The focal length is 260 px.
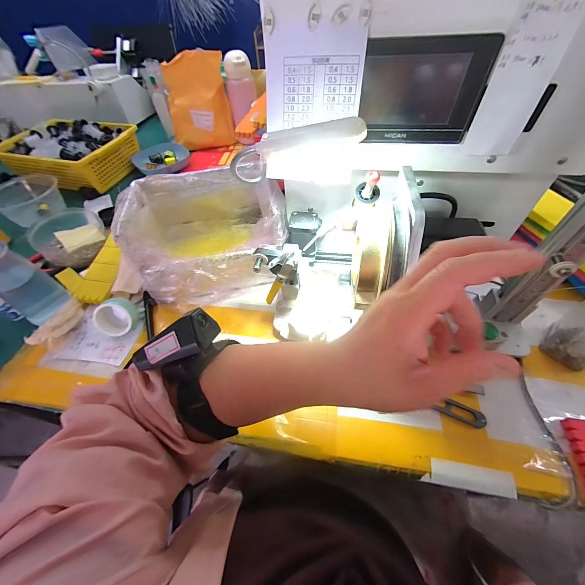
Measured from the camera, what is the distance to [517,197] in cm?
35.5

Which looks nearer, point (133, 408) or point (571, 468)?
point (133, 408)

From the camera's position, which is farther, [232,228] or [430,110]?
[232,228]

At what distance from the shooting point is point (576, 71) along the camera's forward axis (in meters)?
0.23

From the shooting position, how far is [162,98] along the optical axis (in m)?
0.86

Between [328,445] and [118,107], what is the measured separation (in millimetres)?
1321

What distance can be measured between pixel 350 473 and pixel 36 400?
0.50 meters

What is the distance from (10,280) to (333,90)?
539 mm

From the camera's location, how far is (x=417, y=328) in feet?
0.46

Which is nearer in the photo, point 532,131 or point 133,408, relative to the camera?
point 133,408

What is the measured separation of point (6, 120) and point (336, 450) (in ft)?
5.15

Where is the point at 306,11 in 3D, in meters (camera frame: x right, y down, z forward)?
(0.012, -0.241, 0.226)

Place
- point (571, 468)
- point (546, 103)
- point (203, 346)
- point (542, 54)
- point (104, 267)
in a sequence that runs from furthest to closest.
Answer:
point (104, 267) > point (571, 468) > point (546, 103) > point (542, 54) > point (203, 346)

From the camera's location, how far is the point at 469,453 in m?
0.30

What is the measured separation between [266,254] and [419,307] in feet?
0.72

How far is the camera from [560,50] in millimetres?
222

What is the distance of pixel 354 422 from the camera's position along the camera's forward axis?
322mm

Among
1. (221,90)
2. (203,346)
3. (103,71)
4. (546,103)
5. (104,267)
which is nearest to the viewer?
(203,346)

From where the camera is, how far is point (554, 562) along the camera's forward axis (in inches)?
29.20

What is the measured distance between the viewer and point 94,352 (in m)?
0.42

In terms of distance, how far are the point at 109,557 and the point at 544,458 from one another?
40.5 centimetres

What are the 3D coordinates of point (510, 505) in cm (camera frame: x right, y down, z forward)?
(65.5, 64.3, 79.5)

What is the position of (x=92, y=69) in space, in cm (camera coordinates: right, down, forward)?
(-73.5, -81.8, 96.7)
